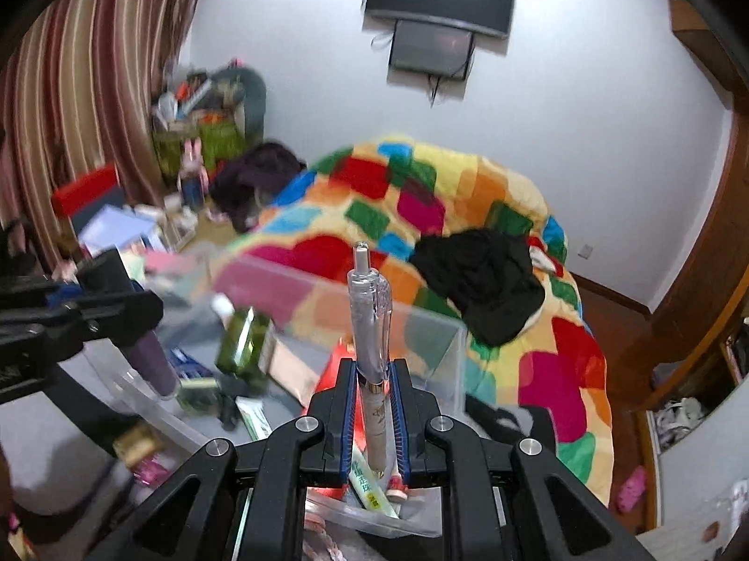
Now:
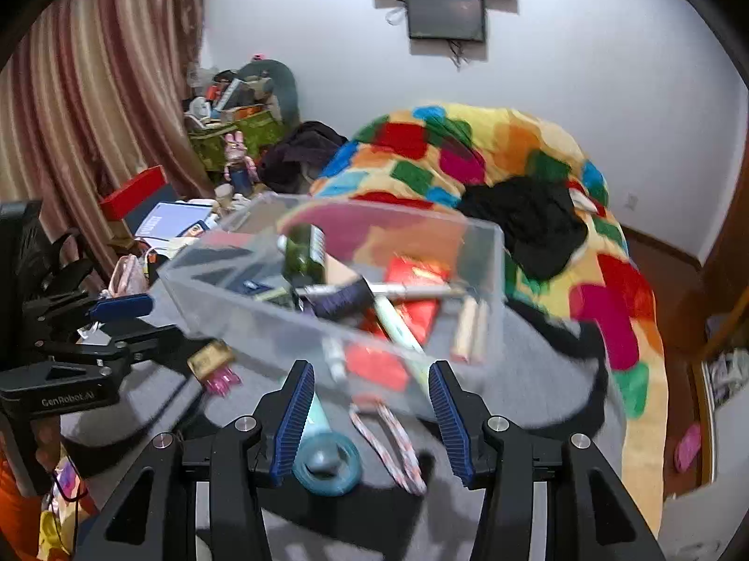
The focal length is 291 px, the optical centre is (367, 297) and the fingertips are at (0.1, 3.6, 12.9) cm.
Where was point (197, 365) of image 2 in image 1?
[123, 451]
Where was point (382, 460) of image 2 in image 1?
out of view
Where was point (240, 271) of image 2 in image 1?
[171, 330]
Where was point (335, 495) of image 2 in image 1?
out of view
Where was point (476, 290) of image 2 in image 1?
[428, 382]
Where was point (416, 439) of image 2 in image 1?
[356, 554]
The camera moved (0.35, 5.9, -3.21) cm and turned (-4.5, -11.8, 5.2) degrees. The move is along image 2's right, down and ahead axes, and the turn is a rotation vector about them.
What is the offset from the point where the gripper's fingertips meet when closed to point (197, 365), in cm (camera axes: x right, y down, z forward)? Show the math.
Match in image 1: (123, 451)
Lens distortion: too large to triangulate
Depth by eye ≈ 20.6 cm
Right of the camera ≈ -14.1 cm
Down from the camera ≈ 5.7 cm
From the fingertips = (right, down, depth) - fingertips = (-14.1, 5.7, 20.6) - (0.1, 3.6, 12.9) = (-14.2, 2.1, 7.7) cm
Is that point where the fingertips would close? no
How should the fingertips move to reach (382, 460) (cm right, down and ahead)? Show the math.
Match in image 1: out of view, so can't triangulate
Depth by eye ≈ 16.2 cm
Right of the camera ≈ 0.9 cm
Down from the camera ≈ 10.3 cm
From the fingertips = (right, down, depth) - fingertips = (0.9, 10.3, 16.2) - (0.1, 3.6, 12.9) = (0.8, 6.7, 3.3) cm
Is that point where the fingertips would close? no
